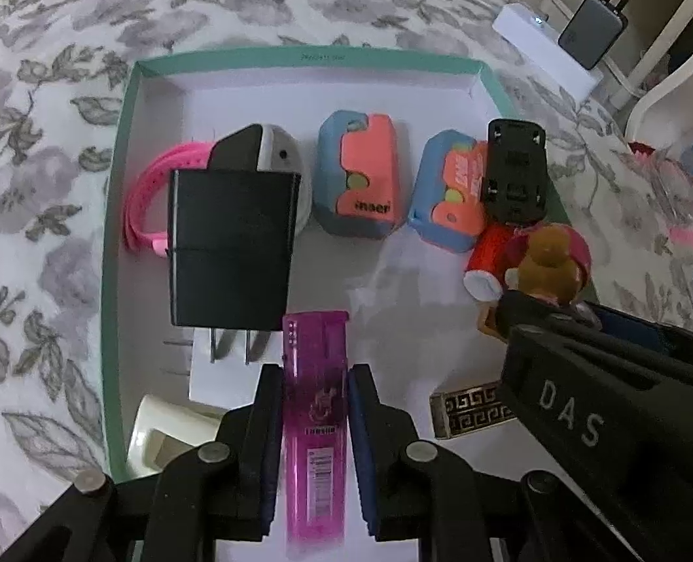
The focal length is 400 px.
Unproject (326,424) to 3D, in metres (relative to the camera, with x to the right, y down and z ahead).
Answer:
(-0.006, 0.043, 0.116)

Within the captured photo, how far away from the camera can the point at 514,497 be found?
7.1 cm

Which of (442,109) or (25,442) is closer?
(25,442)

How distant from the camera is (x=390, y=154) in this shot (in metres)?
0.20

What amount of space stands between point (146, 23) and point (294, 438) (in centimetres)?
31.2

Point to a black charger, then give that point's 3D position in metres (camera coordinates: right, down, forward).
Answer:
[231, 251], at (-0.035, -0.009, 0.118)

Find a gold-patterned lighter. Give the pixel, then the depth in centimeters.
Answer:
(470, 408), 16.4 centimeters

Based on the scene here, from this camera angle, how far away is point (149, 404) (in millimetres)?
124

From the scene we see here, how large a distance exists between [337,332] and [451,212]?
3.92 inches

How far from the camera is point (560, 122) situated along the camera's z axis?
0.933 ft

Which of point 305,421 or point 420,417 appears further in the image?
point 420,417

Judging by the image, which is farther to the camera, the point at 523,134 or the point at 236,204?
the point at 523,134

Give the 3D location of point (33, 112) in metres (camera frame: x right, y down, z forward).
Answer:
(-0.209, -0.115, 0.193)

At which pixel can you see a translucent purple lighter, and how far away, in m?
(317, 414), 0.116 m

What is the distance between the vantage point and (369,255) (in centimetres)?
19.7

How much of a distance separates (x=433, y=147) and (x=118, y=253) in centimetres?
17.0

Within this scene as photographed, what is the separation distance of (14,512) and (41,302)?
109 millimetres

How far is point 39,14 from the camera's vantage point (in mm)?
230

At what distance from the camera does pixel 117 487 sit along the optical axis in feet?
0.22

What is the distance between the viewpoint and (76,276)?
0.17m

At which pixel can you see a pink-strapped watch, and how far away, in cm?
[146, 198], 18.0 cm
